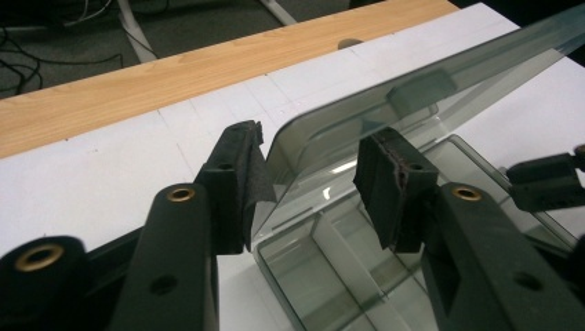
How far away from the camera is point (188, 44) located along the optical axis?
1.423 meters

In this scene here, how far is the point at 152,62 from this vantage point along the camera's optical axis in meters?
0.350

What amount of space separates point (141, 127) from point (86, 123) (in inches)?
2.57

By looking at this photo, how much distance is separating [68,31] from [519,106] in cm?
180.0

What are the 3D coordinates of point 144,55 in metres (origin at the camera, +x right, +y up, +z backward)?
(-0.670, 0.496, -1.341)

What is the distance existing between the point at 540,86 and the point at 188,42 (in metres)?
1.424

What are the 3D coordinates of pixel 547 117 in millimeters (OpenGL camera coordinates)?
(299, 57, -350)

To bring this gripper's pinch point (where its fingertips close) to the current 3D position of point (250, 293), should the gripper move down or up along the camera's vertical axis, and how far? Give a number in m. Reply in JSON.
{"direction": "down", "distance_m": 0.092}

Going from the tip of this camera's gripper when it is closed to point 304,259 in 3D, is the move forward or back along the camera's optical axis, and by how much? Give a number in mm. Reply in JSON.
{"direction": "forward", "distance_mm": 113}

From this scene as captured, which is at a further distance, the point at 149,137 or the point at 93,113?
the point at 93,113

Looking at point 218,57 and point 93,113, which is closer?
point 93,113

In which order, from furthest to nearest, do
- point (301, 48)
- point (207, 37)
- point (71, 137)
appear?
point (207, 37), point (301, 48), point (71, 137)

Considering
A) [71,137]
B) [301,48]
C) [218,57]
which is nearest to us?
[71,137]

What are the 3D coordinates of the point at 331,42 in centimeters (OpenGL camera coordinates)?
(5.3, 16.9, -40.8)

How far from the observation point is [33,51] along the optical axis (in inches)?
51.70

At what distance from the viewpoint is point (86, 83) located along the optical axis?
0.321m

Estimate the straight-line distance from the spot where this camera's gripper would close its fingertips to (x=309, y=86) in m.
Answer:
0.240

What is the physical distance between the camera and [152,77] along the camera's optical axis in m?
0.337

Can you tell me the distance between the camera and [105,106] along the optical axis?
30.5 cm

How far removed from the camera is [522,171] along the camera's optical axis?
23.1cm

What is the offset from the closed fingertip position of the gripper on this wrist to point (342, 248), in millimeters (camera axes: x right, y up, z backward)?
(28, -58, -86)

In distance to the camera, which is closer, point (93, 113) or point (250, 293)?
point (250, 293)

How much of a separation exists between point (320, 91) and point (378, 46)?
130 millimetres

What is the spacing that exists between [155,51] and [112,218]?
1.374 metres

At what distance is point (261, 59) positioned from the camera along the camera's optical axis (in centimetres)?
37.6

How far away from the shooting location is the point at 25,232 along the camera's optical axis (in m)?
0.211

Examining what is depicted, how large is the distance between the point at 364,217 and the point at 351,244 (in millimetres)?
27
